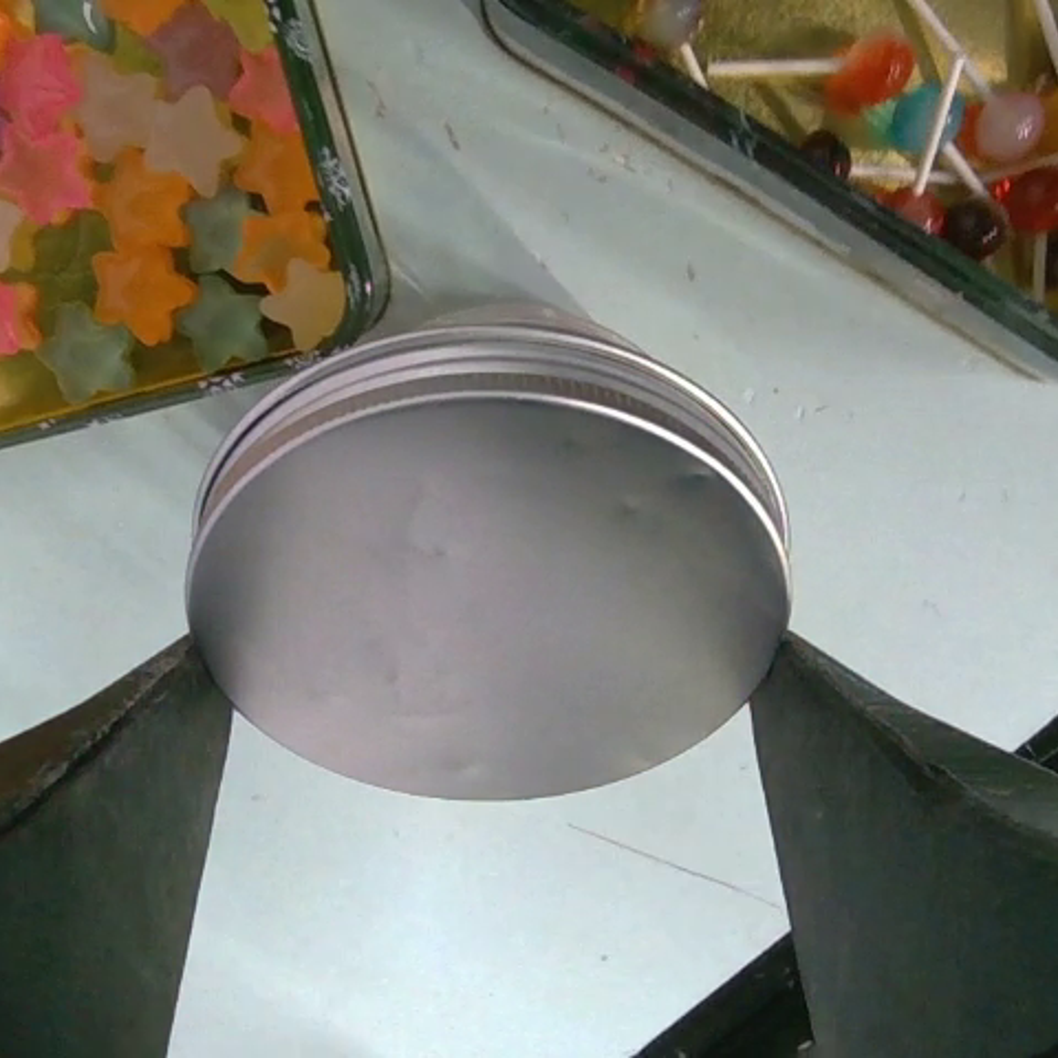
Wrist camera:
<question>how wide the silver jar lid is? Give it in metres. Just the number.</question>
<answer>0.073</answer>
